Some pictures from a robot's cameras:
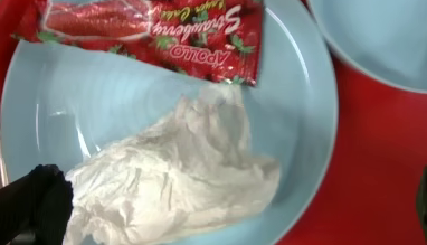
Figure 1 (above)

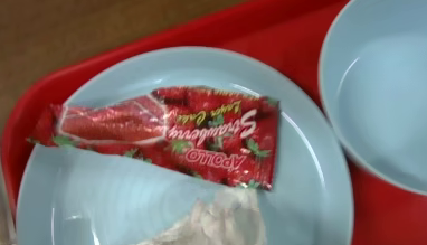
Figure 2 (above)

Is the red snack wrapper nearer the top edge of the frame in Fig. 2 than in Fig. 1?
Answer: no
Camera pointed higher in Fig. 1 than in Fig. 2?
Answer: no
